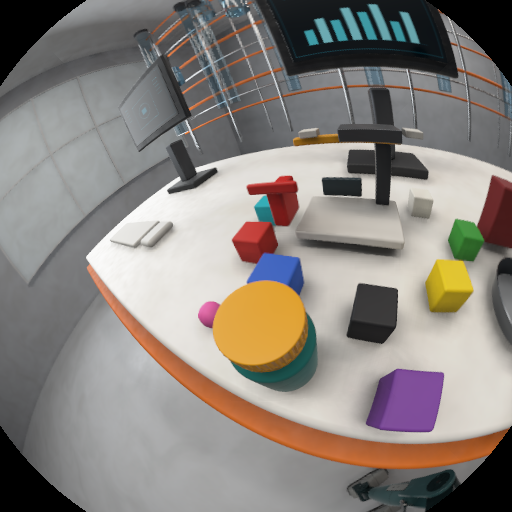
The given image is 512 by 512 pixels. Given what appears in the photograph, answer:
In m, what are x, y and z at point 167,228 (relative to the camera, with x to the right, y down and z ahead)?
(-0.316, -0.098, 0.605)

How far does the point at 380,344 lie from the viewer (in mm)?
178

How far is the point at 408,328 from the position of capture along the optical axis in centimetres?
17.4

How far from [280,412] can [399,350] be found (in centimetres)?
16.5

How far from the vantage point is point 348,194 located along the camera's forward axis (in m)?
0.355

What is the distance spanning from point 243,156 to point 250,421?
1.425 meters

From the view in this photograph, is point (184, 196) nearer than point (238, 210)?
No

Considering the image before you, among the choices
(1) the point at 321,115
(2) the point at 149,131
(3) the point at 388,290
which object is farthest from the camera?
(1) the point at 321,115

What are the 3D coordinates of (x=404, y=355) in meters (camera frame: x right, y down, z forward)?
(0.184, 0.124, 0.153)

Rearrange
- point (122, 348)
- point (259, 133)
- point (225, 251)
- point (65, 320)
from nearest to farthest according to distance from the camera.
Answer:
point (225, 251) < point (122, 348) < point (65, 320) < point (259, 133)

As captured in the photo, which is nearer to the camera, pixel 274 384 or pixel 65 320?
pixel 274 384

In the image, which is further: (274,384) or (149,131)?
(149,131)

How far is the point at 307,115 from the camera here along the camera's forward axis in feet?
10.056

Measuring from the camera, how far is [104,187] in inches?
75.77

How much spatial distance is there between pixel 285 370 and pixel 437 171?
84.6cm

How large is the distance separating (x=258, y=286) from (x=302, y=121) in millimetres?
4396

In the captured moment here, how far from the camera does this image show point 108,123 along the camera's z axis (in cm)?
164.0

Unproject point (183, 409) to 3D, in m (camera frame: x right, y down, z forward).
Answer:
(-0.434, 0.920, 0.778)

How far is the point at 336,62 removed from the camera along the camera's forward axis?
0.942 feet

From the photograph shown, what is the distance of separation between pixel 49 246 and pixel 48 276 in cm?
41.6

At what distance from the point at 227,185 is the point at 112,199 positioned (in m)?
2.497

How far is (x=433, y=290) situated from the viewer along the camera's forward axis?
0.169m

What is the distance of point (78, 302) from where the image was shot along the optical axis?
1.760m
